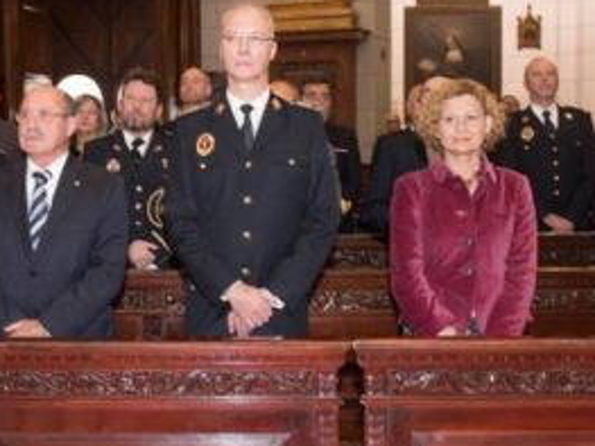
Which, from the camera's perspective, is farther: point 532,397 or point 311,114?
point 311,114

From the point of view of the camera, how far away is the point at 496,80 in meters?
16.2

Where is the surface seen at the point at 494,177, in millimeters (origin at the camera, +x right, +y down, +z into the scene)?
(579, -135, 3694)

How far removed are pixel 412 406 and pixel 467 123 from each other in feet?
3.10

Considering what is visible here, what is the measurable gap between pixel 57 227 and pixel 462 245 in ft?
3.92

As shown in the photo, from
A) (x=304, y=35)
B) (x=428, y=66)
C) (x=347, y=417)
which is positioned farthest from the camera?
(x=428, y=66)

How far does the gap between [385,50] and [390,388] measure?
323 inches

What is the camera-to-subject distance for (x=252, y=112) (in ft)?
12.4

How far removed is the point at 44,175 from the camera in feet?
12.2

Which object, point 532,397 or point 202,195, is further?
point 202,195

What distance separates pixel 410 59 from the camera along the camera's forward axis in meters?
16.0

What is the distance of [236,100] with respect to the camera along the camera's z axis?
3759 mm

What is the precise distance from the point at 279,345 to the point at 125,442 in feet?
1.54

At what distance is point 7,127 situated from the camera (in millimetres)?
6223

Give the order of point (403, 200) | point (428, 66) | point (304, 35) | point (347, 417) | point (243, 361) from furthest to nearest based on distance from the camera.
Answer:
point (428, 66), point (304, 35), point (347, 417), point (403, 200), point (243, 361)

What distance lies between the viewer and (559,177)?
6.40 m

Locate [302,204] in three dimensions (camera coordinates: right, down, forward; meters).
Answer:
(0.01, -0.06, 3.78)

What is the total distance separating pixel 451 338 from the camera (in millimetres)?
3097

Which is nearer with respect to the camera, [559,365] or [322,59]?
[559,365]

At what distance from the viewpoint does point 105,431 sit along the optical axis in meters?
3.09

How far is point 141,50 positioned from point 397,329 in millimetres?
9578

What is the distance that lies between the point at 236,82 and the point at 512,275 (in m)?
0.99

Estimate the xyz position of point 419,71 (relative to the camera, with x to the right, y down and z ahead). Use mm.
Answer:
(1560, -1950, 15917)
